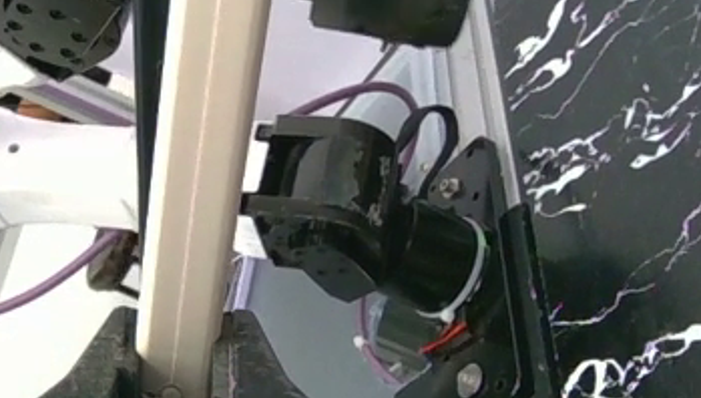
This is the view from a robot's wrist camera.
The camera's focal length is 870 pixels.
the spot at pixel column 450, row 364 camera distance ... 52.2 centimetres
distance from camera to the spot at pixel column 675, row 1 ... 49.1 centimetres
distance from the spot at pixel column 109, row 210 to the spot at pixel column 450, row 364 ... 21.9 centimetres
the spot at pixel column 609, row 282 to the spot at pixel column 145, row 328 straight line ... 36.2 centimetres
the spot at pixel column 97, row 151 distance from viewpoint ... 48.4 centimetres
